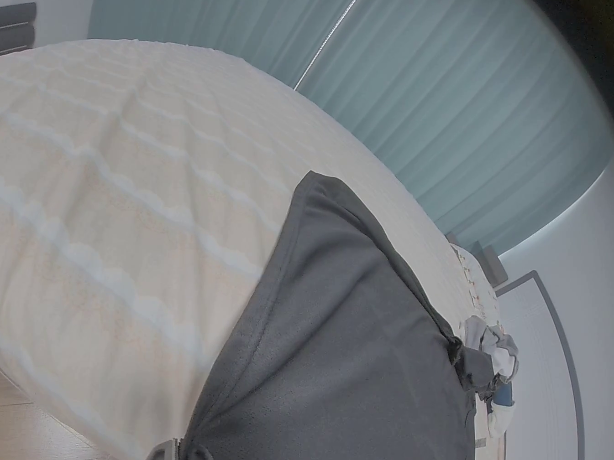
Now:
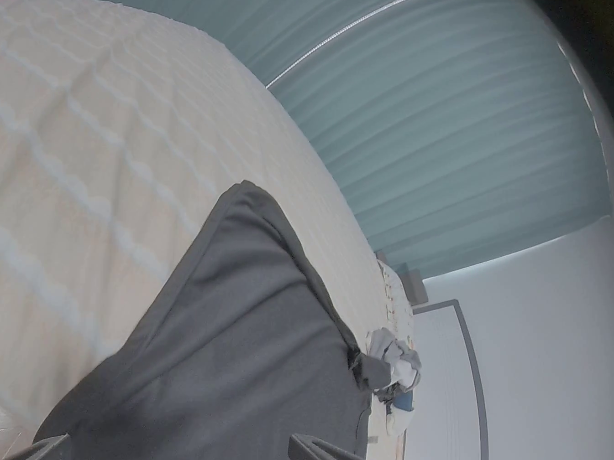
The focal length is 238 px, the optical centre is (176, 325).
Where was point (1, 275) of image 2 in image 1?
[87, 291]
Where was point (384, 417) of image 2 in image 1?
[486, 417]
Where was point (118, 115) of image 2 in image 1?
[172, 131]
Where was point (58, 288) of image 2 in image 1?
[150, 299]
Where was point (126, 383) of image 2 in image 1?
[237, 400]
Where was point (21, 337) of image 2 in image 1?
[114, 355]
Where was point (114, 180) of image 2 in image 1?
[186, 189]
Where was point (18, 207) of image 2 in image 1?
[96, 223]
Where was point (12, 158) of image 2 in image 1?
[81, 179]
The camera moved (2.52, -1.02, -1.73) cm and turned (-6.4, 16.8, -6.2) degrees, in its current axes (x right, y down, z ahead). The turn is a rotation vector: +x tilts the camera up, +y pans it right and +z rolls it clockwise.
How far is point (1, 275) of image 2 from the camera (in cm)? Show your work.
Match in image 1: (87, 291)
Lens distortion: too large to triangulate
Depth ≈ 12.8 cm
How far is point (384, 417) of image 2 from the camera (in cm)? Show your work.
Match in image 1: (486, 417)
Lens distortion: too large to triangulate
Depth ≈ 64.0 cm
